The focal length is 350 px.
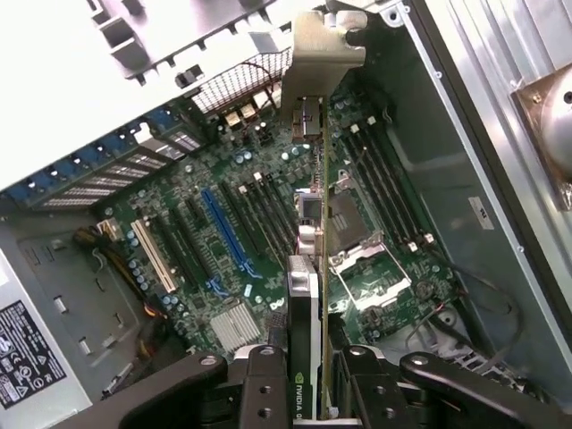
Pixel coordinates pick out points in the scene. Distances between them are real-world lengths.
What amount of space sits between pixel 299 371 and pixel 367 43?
27.3 cm

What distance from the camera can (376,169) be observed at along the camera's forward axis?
39.3 cm

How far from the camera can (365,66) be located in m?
0.355

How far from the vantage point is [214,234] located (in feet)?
1.288

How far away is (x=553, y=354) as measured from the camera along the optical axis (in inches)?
10.95

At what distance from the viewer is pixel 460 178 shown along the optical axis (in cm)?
29.4

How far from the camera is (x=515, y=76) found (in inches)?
16.61

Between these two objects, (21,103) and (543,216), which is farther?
(543,216)

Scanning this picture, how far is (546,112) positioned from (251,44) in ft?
1.223

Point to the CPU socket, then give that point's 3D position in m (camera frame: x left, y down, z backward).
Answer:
(353,242), at (-0.077, 0.027, -0.395)

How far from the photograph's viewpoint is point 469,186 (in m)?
0.287

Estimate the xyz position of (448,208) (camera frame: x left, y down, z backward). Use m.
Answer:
(-0.161, -0.010, -0.346)

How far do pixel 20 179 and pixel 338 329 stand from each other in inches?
9.33

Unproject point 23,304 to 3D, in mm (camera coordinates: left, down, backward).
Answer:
(185, 61, -246)

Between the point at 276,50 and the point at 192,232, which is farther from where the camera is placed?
the point at 192,232

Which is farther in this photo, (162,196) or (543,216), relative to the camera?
(543,216)

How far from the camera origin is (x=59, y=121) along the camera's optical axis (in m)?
0.401

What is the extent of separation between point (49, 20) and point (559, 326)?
1.899 ft
